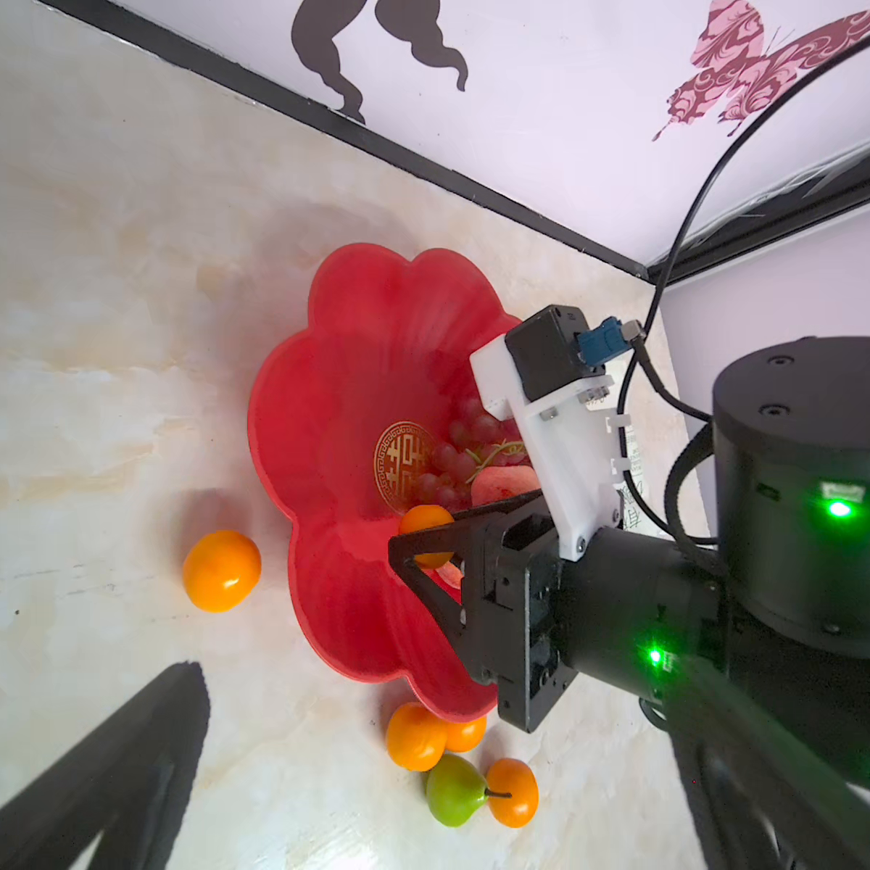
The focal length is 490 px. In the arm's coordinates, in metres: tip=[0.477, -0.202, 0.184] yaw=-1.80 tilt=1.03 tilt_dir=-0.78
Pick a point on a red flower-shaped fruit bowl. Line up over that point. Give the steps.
Red flower-shaped fruit bowl: pixel (354, 378)
Where the gripper would land: (171, 650)
Offset right in the picture ≈ 0.079 m
Offset up in the picture ≈ 0.141 m
Picture right, in the arm's axes = (cos(yaw), sin(yaw)) = (cos(-1.80), sin(-1.80)) = (-0.227, -0.974)
Picture up, in the arm's axes = (-sin(yaw), cos(yaw)) = (0.974, -0.227)
Move = offset right * picture right + offset up * picture up = 0.079 * (-0.227, -0.974) + 0.141 * (0.974, -0.227) = (0.119, -0.109) m
Target = tip + move = (0.477, -0.202) + (0.119, -0.109) = (0.596, -0.311) m
Distance to move = sqrt(0.119^2 + (-0.109)^2) = 0.161 m
Lined up before moving (within 0.02 m)? 0.161 >= 0.02, so no
